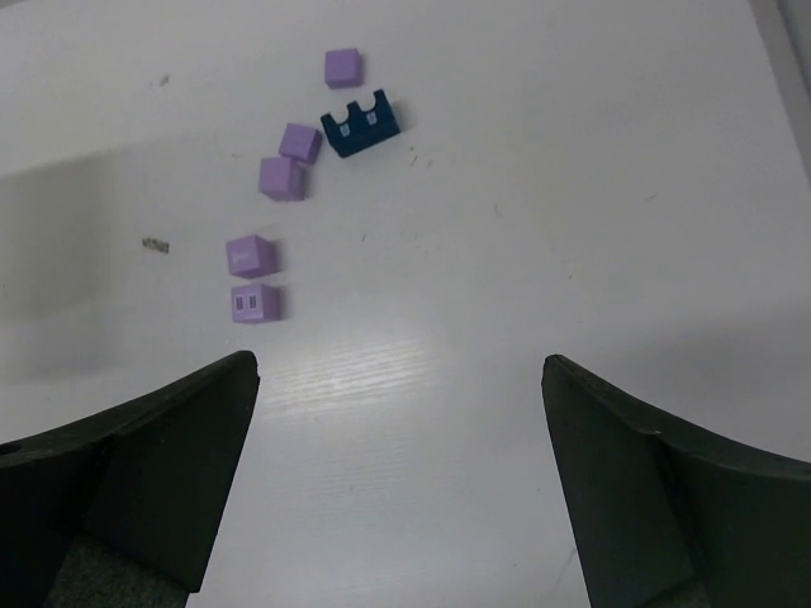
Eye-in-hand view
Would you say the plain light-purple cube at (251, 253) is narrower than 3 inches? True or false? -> true
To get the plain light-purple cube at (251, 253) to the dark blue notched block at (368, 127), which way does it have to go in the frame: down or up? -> up
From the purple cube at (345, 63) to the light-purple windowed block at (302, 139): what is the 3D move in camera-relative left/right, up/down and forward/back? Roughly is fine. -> 1 inch left, 3 inches down, 0 inches back
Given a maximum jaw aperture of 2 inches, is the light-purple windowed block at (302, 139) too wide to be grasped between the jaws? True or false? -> false
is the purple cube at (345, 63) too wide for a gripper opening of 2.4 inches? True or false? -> false
